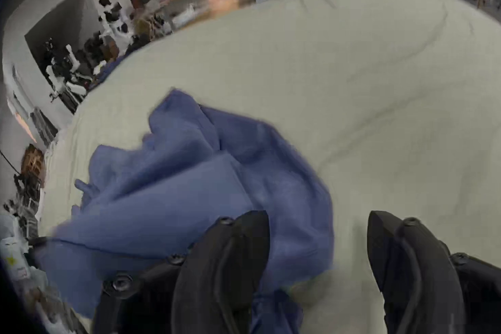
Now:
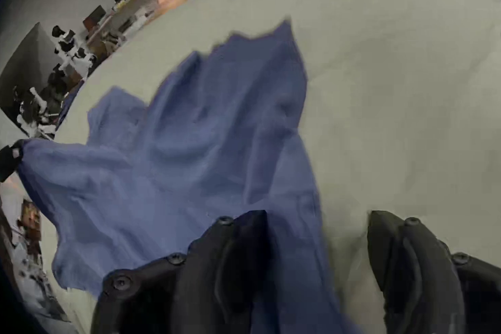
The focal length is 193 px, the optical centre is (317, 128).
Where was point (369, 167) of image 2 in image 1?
[435, 178]
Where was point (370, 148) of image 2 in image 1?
[436, 166]
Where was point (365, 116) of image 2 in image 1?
[433, 145]
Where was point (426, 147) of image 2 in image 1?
[469, 171]
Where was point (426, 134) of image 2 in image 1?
[469, 163]
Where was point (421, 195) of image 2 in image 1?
[464, 200]
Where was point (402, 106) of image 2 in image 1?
[456, 143]
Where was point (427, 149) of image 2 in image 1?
[469, 172]
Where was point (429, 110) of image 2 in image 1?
[472, 148]
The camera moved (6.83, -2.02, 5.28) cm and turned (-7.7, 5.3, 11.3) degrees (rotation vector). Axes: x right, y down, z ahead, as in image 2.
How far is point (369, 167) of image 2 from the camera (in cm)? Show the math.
Match in image 1: (435, 178)
Lens distortion: too large to triangulate
Estimated depth ≈ 11.7 cm
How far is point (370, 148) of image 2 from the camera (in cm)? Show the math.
Match in image 1: (436, 166)
Lens distortion: too large to triangulate
Estimated depth ≈ 12.2 cm
